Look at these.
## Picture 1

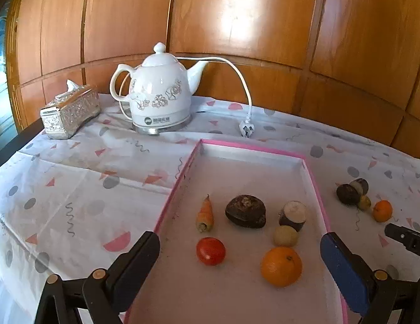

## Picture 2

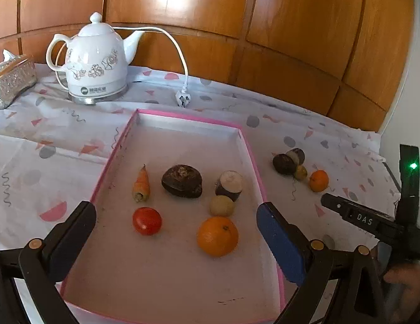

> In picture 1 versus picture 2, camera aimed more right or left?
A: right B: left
B
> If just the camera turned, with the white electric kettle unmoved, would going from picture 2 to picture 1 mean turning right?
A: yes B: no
B
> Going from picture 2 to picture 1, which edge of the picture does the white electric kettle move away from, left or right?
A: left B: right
A
